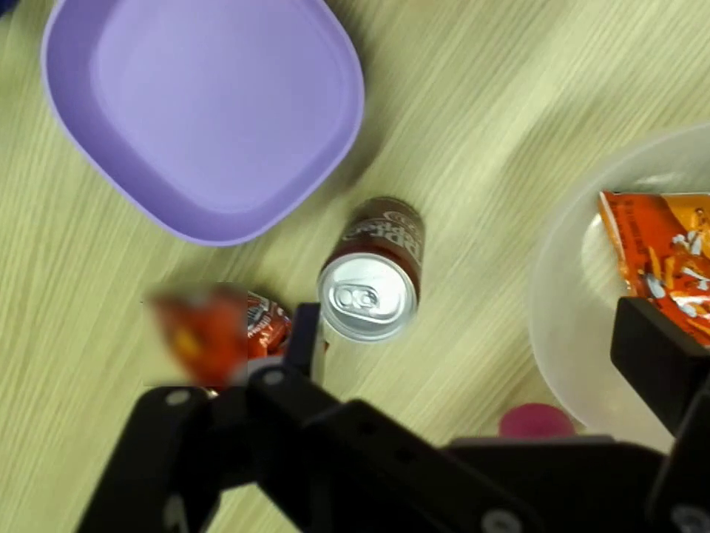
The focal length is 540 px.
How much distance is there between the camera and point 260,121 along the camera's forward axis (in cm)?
36.5

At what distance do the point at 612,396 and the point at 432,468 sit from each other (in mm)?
358

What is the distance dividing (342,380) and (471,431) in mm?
113

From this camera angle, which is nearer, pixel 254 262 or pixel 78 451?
pixel 254 262

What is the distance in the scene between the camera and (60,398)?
0.49m

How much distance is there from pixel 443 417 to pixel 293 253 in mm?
180

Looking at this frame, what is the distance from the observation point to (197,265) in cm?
41.8

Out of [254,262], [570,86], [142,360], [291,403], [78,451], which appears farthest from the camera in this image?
[78,451]

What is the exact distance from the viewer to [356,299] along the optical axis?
0.957 ft

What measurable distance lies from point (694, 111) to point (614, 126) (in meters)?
0.04

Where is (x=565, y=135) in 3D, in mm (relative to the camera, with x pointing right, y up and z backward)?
(134, 83, -341)

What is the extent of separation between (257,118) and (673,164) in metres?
0.27

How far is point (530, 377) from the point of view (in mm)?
412

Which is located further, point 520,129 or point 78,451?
point 78,451

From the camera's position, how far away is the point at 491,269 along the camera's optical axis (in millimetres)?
383

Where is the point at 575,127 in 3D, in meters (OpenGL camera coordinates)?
(0.140, 0.088, -0.337)

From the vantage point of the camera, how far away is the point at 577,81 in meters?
0.33

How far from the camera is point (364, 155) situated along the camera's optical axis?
0.36 meters

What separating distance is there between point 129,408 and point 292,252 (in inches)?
8.74

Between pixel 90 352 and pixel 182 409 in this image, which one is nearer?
pixel 182 409

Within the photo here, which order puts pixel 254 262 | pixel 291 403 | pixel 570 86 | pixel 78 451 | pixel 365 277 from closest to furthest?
pixel 291 403 → pixel 365 277 → pixel 570 86 → pixel 254 262 → pixel 78 451

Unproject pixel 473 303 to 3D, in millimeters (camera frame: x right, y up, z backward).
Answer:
(87, -27, -395)

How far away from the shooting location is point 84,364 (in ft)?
1.55
